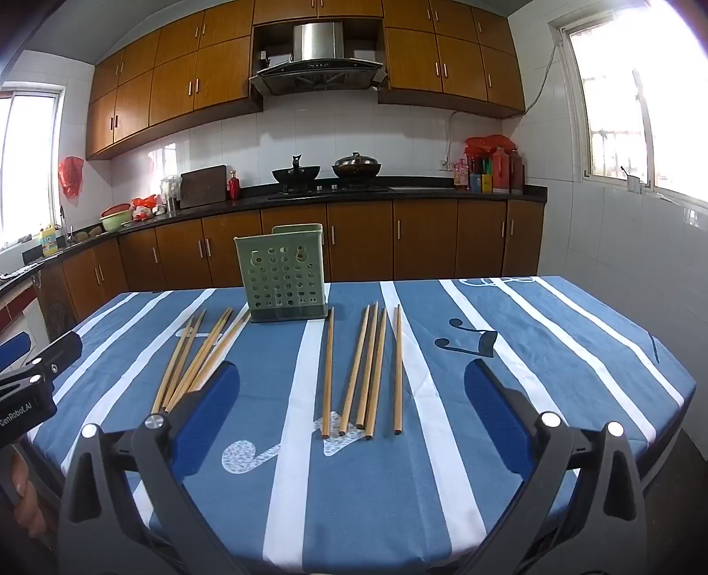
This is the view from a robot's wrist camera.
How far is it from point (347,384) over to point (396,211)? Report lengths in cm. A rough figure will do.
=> I get 136 cm.
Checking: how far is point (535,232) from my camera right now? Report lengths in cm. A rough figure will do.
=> About 161 cm from the camera.
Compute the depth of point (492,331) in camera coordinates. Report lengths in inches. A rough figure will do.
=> Point (492,331) sits about 15 in away.
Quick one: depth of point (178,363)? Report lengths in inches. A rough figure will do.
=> It's 12 in away.
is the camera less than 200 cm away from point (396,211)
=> yes
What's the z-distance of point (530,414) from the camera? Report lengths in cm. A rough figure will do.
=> 7 cm, roughly.
